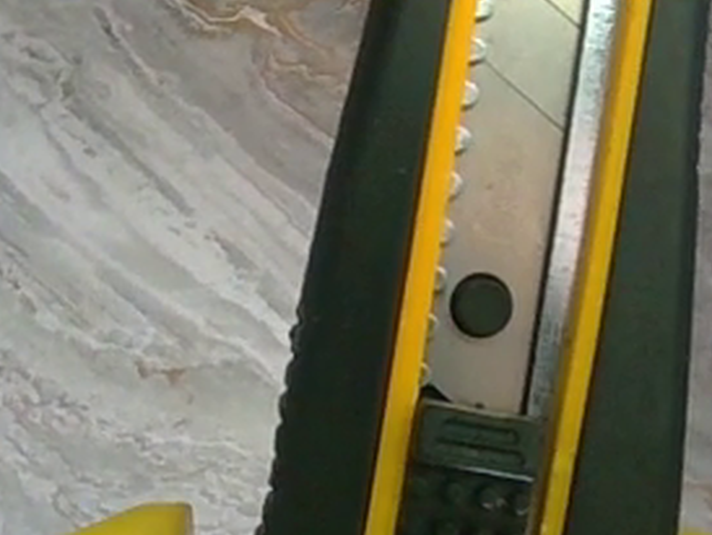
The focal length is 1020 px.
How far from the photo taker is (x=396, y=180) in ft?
0.257

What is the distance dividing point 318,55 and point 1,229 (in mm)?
89

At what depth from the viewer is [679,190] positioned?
3.07 inches

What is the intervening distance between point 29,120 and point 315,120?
70 mm

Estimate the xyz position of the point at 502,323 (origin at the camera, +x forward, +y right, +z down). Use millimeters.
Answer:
(81, 12, 4)

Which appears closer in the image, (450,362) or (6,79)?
(450,362)

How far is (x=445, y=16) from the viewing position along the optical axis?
0.262ft

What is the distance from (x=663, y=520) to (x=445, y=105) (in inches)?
1.39

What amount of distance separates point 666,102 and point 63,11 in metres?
0.201

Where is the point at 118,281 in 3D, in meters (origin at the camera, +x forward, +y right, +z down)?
(0.249, -0.058, 0.003)

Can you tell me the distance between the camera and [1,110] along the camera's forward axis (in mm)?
245

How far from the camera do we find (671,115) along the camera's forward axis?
79 millimetres

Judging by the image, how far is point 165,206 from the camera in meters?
0.250

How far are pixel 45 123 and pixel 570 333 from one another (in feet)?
0.642

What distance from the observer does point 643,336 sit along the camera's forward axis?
0.077 meters

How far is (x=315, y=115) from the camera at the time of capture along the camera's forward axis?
256mm

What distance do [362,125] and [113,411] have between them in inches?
7.27

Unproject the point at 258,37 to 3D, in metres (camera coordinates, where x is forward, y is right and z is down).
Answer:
(0.254, -0.025, -0.058)

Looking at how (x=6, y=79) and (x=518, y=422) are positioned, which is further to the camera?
(x=6, y=79)

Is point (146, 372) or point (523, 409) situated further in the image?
point (146, 372)

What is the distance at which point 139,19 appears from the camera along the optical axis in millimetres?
250
